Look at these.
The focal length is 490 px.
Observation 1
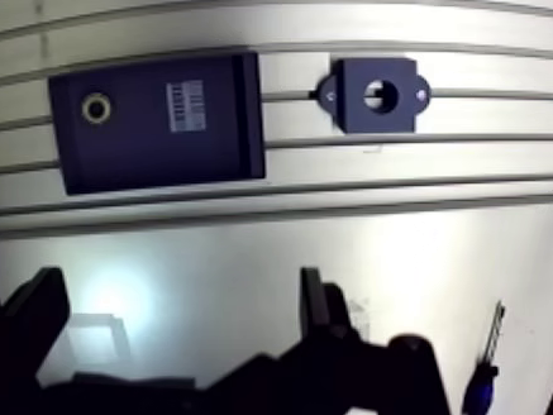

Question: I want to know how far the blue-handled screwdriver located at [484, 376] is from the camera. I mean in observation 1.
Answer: 602 mm

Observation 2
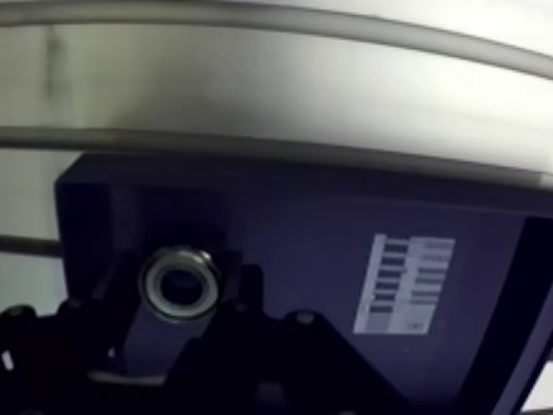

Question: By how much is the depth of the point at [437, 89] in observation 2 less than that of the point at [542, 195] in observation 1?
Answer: 370 mm

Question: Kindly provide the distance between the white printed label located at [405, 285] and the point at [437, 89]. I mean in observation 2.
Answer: 83 mm

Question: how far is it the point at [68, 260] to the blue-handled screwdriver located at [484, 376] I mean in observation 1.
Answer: 561 mm

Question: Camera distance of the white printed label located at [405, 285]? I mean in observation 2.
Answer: 200 mm

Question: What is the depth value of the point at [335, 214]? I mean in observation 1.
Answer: 526 mm

